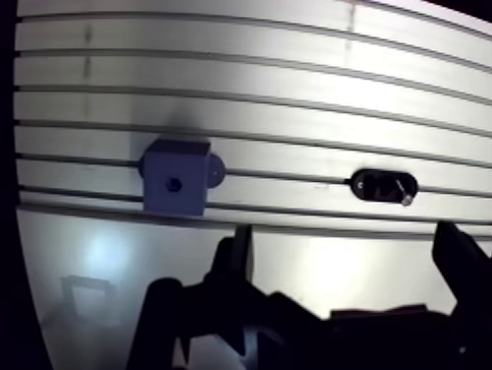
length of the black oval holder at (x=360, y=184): 104 millimetres
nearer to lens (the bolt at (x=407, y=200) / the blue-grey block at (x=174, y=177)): the blue-grey block
